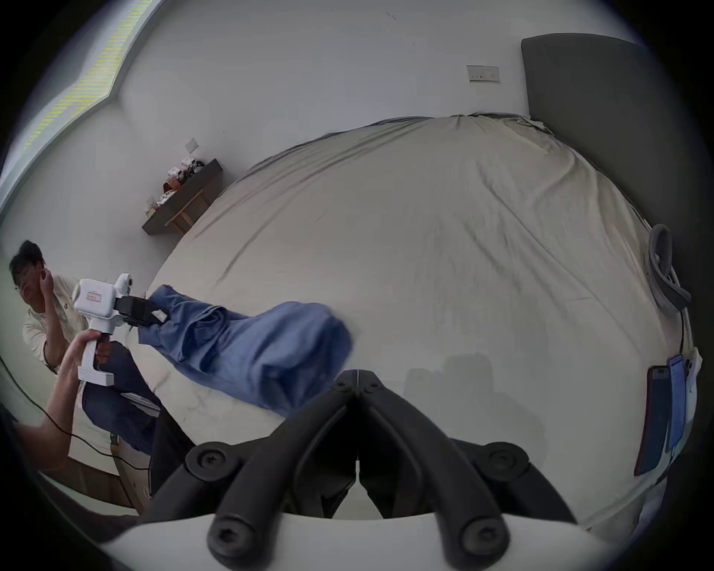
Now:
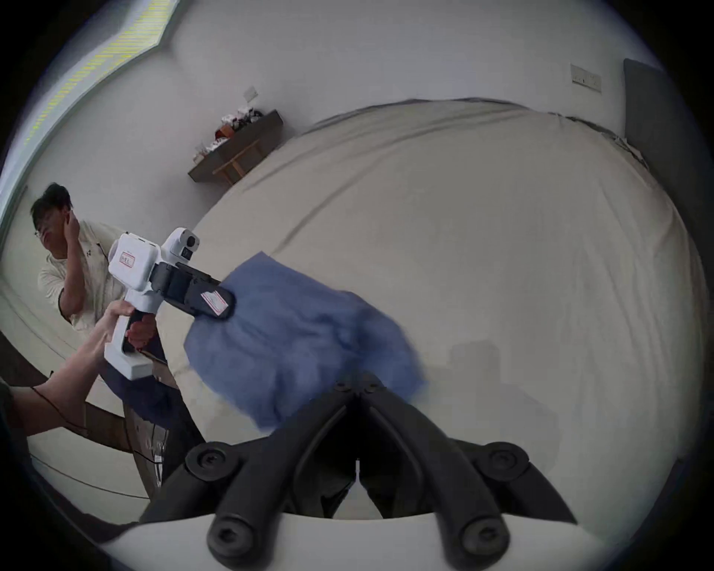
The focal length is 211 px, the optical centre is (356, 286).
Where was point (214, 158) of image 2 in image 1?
[164, 210]
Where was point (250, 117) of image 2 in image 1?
[193, 168]
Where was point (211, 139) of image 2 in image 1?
[160, 193]
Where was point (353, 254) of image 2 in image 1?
[269, 269]
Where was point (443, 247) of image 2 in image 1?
[325, 249]
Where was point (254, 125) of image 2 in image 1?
[197, 175]
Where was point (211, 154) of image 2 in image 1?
[161, 207]
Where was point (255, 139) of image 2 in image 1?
[199, 189]
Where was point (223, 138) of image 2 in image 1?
[171, 191]
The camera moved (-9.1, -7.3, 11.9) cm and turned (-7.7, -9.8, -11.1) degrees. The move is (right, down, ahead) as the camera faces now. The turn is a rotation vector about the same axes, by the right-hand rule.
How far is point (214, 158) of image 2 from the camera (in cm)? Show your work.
Same point in image 1: (164, 210)
Lens distortion: too large to triangulate
Estimated depth ≈ 107.9 cm
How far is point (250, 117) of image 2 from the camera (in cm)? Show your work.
Same point in image 1: (193, 168)
Lens distortion: too large to triangulate
Estimated depth ≈ 118.0 cm
